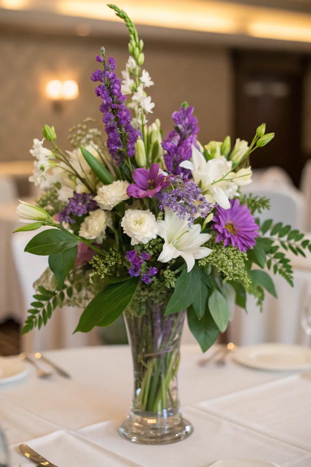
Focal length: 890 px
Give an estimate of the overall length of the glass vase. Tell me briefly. I'd say 0.24 meters.
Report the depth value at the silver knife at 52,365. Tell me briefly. Around 1.92 meters.
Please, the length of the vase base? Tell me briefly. That's around 0.13 meters.
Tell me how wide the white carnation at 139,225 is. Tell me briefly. About 0.06 meters, judging by the image.
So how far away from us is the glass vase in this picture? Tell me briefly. I'd estimate 1.54 meters.
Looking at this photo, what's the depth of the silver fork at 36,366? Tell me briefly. 1.92 meters from the camera.
